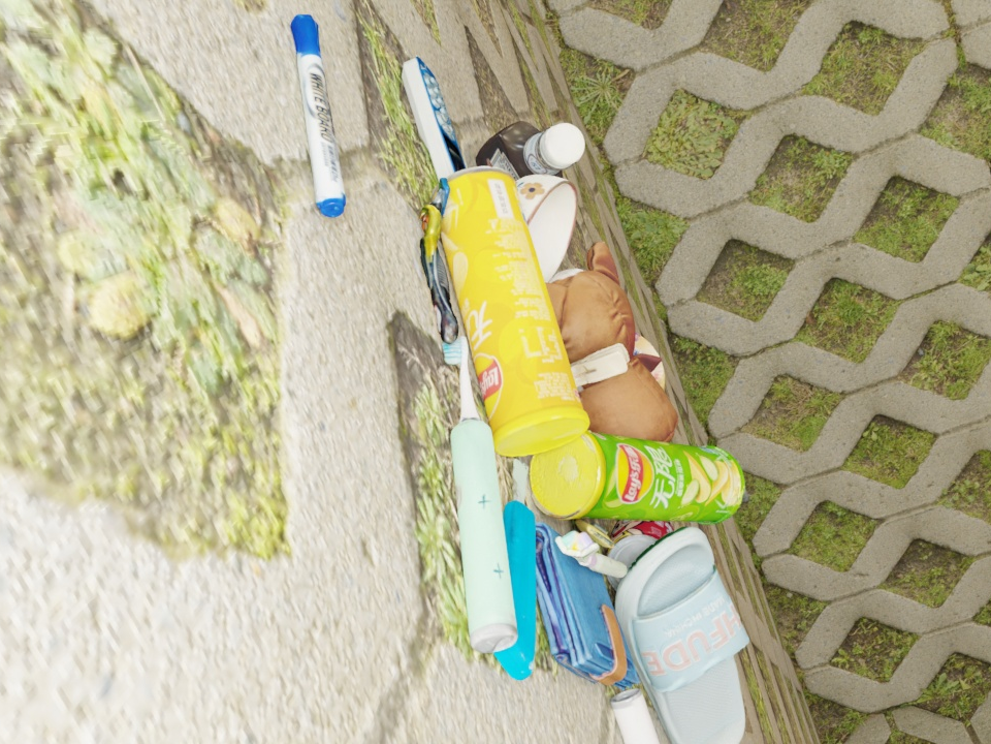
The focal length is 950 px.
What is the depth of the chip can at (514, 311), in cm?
70.6
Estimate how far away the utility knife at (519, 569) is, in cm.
61.3
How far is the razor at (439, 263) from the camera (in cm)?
66.2
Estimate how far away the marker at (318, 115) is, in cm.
54.2
